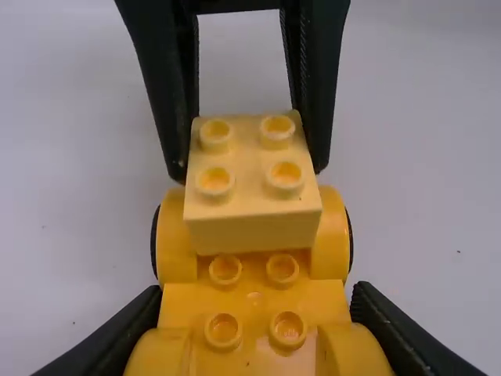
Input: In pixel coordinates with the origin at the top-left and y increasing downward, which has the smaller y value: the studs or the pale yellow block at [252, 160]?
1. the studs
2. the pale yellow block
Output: 2
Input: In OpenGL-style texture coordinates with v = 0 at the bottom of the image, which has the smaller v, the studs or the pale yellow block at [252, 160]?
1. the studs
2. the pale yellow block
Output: 1
